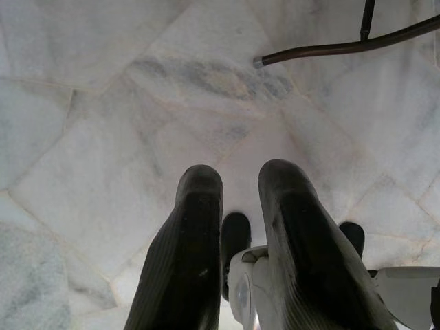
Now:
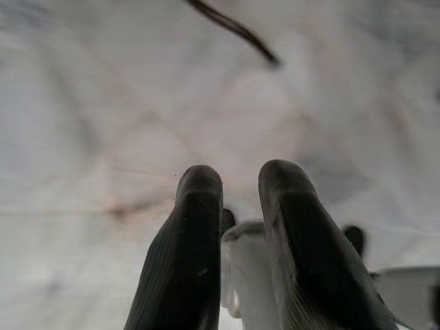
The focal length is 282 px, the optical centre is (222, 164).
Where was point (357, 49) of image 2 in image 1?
hidden
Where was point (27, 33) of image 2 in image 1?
out of view
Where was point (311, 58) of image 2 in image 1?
hidden
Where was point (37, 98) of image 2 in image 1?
out of view
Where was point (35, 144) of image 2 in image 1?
out of view
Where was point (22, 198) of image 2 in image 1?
out of view
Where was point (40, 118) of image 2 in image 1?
out of view
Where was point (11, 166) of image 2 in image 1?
out of view
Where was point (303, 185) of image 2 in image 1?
on the gripper
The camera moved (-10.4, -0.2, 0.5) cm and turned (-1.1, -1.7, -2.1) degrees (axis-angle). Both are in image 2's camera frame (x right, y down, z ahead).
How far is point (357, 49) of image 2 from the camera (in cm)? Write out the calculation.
Match in image 1: hidden, so can't triangulate
Estimated depth: about 87.7 cm
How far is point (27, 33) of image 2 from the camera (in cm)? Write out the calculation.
Match in image 1: out of view, so can't triangulate
Estimated depth: about 89.4 cm
